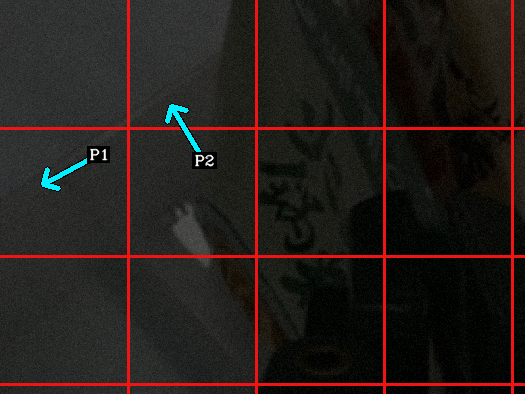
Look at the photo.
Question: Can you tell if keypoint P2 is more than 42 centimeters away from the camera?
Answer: No

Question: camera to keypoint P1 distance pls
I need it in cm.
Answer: 25.5 centimeters

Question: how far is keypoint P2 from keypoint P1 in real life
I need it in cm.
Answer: 5.2 centimeters

